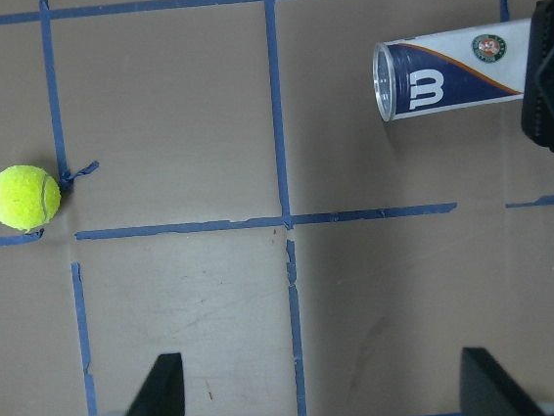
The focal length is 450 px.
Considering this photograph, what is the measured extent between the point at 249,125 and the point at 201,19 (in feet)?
0.40

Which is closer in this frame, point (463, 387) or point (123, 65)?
point (463, 387)

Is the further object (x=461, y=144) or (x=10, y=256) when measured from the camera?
(x=10, y=256)

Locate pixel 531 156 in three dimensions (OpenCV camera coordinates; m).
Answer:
(0.274, -0.056, 0.480)

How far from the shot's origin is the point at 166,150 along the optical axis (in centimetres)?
49.3

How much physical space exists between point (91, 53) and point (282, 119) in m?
0.22

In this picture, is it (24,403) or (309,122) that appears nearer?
(309,122)

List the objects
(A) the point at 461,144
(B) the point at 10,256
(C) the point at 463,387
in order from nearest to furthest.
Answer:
(C) the point at 463,387 → (A) the point at 461,144 → (B) the point at 10,256

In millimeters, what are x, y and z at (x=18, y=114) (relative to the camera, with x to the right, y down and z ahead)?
(-281, -102, 494)

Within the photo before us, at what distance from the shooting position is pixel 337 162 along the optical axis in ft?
1.60

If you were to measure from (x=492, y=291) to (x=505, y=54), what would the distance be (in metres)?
0.25

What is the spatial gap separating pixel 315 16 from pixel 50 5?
282mm

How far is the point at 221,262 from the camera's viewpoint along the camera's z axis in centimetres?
50.6

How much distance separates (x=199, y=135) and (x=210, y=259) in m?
0.14

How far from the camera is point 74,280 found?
51.4cm

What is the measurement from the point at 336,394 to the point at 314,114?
31.7cm

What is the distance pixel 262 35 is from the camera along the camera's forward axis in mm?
475

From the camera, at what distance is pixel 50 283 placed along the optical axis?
516 millimetres

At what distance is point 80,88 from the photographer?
0.49m

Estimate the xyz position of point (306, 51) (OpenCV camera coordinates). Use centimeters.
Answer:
(3.2, -16.6, 47.5)

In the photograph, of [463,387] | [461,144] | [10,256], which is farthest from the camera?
[10,256]

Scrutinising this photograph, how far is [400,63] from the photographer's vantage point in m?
0.40

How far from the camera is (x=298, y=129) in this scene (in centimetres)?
48.6
